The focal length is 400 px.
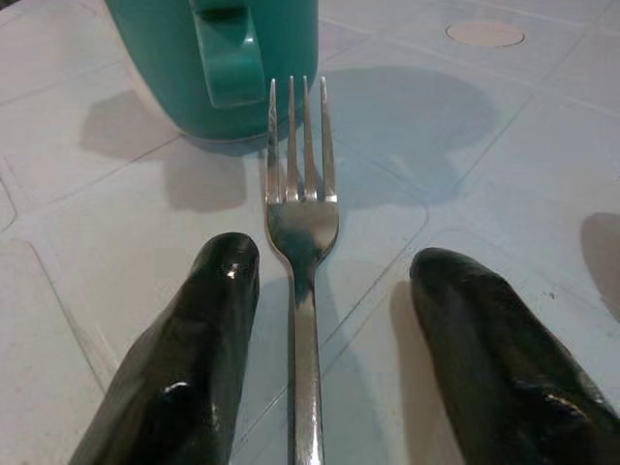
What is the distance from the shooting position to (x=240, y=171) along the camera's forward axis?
0.494 feet

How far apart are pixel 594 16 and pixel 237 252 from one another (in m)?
0.296

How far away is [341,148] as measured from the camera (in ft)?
0.528

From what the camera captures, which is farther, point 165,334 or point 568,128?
point 568,128

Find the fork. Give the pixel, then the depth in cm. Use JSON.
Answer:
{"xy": [301, 222], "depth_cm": 12.5}

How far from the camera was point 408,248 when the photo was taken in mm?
122

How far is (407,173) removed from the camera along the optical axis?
0.484 feet

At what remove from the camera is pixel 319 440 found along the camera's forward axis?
8.2 centimetres

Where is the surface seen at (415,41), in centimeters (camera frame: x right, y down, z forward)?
(6.3, -11.6, 23.9)

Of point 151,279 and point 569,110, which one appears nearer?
point 151,279

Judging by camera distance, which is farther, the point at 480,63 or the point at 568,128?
the point at 480,63

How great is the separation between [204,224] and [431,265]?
0.075m

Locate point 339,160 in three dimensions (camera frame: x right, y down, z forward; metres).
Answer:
(0.011, -0.028, 0.155)

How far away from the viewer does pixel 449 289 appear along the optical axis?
8.9 centimetres

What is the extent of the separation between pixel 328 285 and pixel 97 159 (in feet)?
0.384

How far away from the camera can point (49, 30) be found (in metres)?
0.287

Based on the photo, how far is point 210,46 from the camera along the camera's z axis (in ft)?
0.315
